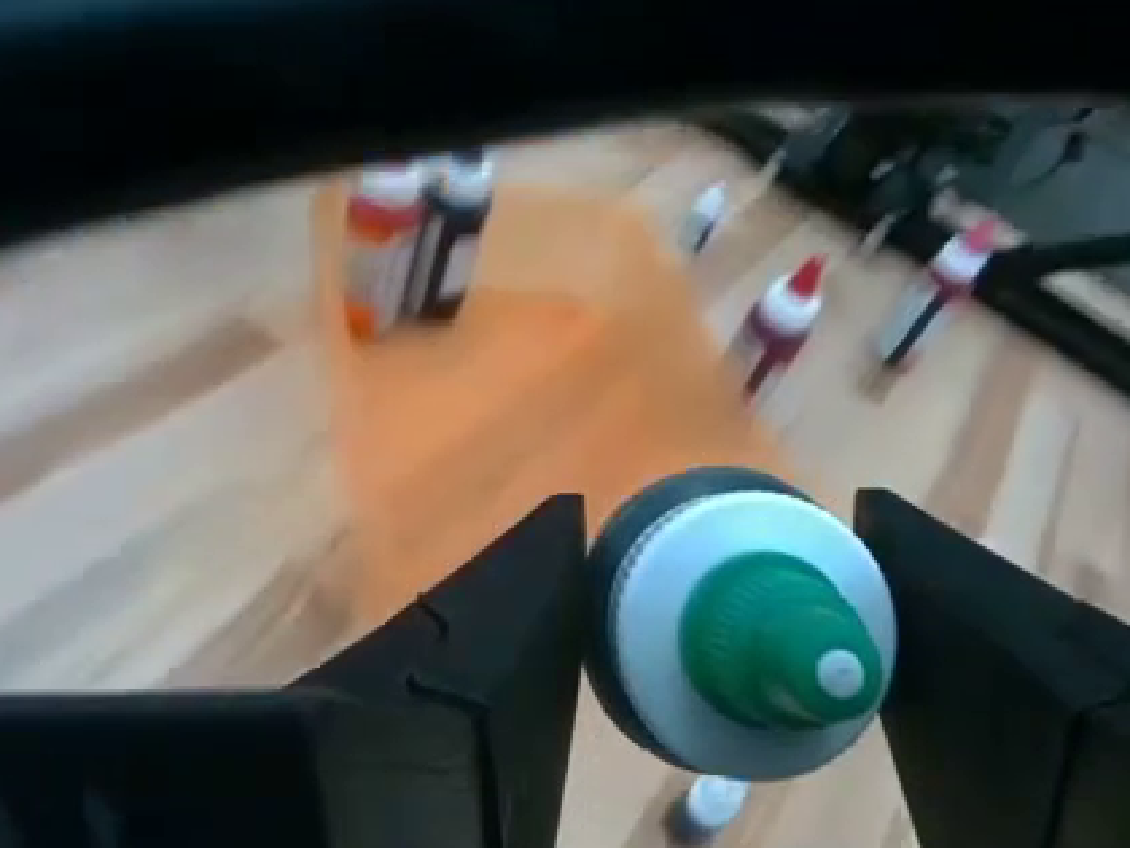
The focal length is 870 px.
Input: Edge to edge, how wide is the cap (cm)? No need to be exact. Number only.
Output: 2
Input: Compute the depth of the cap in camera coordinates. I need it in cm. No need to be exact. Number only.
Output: 8
